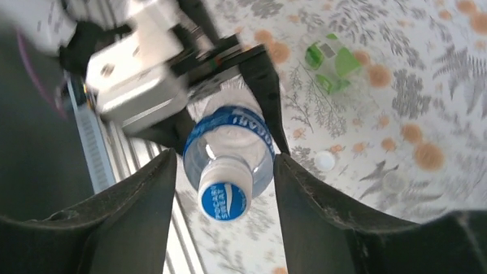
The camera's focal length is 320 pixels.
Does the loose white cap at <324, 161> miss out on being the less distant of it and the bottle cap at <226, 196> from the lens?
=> Yes
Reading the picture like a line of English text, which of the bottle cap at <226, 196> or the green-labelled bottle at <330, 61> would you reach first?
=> The bottle cap
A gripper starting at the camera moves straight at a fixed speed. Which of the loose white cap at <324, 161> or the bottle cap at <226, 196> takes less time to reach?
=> The bottle cap
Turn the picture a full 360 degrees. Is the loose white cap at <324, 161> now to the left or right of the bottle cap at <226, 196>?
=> Right
